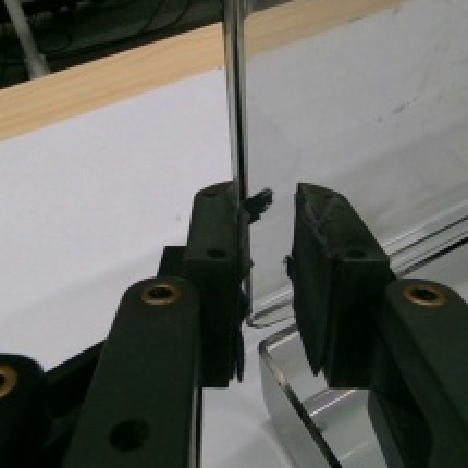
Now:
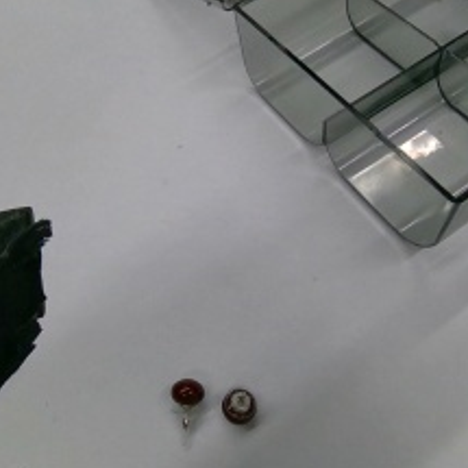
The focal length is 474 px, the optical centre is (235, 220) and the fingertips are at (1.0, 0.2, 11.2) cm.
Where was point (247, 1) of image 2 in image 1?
[272, 339]
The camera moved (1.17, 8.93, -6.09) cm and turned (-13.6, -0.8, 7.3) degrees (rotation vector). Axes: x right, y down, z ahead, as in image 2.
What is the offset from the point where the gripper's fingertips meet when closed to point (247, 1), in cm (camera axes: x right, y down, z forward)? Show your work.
In image 1: (272, 339)
Lens distortion: small
Without the rotation = (272, 339) rotated by (13.6, 0.8, -7.3) degrees = (285, 219)
Disparity in y = 219 - 1 = 218 px
Pixels from centre = 219 - 220 = -1 px
Depth = (focal length · move down - pixels from centre · move ahead) / disparity = (474 · 8.93 - (-1) · (-6.09)) / 218 = (4232.82 - 6.09) / 218 = 4226.73 / 218 = 19.4 cm
Right of the camera = (x - centre x) · depth / focal length = (247 - 235) · 19.4 / 474 = 0.5 cm
Down from the camera = (y - centre y) · depth / focal length = (1 - 220) · 19.4 / 474 = -9.0 cm
From the fingertips = (right, down, depth) - fingertips = (0.5, -9.0, 19.4) - (1.0, 0.2, 11.2) = (-0.5, -9.2, 8.2) cm
Between the fingers? no
